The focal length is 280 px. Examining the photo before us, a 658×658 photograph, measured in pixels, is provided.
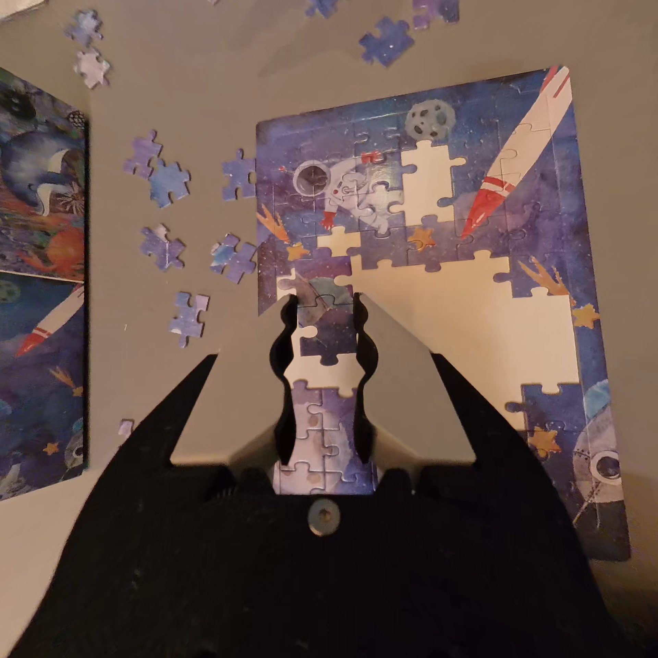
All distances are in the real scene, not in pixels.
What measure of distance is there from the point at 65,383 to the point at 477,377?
0.295m

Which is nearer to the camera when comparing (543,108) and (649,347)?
(649,347)

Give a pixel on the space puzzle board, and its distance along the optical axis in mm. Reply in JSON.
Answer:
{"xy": [591, 320], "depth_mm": 166}

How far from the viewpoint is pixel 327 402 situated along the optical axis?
0.617 feet

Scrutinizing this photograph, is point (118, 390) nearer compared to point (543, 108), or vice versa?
point (543, 108)

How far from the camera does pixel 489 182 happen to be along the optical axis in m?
0.182

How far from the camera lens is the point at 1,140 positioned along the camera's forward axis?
19.7cm

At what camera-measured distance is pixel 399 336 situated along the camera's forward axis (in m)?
0.105

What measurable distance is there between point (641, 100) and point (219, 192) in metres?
0.285

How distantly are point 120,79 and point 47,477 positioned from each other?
0.326 metres

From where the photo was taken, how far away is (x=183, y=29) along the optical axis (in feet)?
0.770

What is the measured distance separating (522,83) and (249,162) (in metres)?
0.196

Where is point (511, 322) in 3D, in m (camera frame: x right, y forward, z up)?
(0.115, 0.173, 0.004)

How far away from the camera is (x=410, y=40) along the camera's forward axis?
0.200 metres

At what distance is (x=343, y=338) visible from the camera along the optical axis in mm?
155

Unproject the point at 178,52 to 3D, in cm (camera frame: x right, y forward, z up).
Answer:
(-12.8, 23.4, 23.4)

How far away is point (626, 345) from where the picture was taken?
0.162m

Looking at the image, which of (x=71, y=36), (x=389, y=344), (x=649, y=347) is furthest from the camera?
(x=71, y=36)
